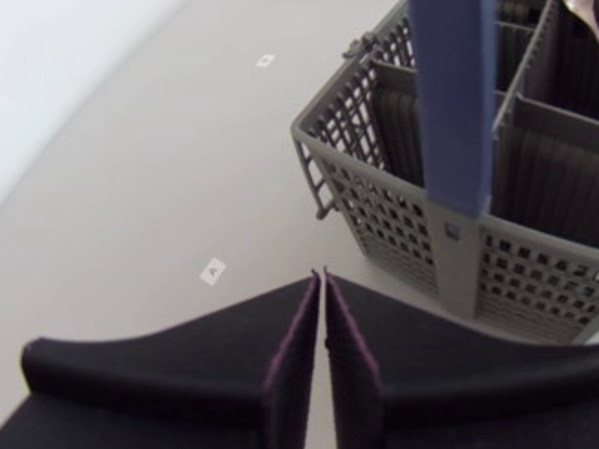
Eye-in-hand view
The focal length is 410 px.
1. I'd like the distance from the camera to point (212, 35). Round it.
about 19 in
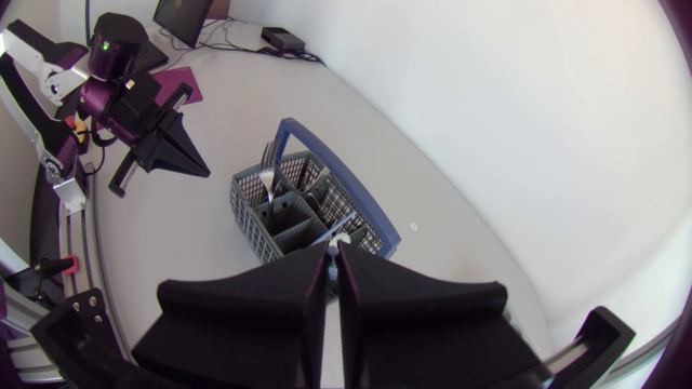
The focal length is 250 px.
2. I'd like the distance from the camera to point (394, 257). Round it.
about 19 in
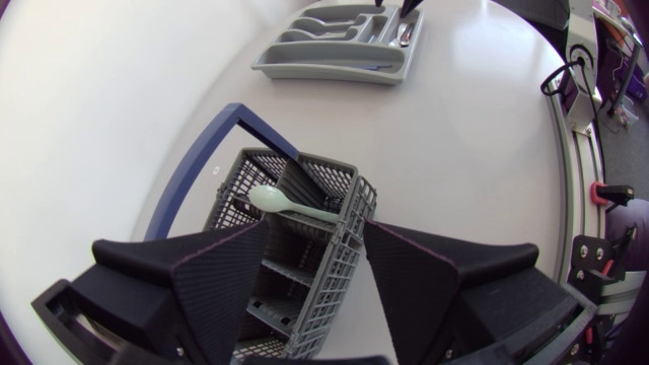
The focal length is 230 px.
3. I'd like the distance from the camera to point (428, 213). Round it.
about 10 in
